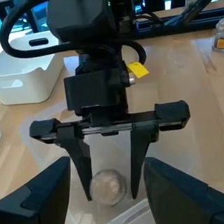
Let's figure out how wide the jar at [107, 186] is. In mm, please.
Around 38 mm.
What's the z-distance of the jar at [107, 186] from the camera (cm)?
Around 23.7 cm.
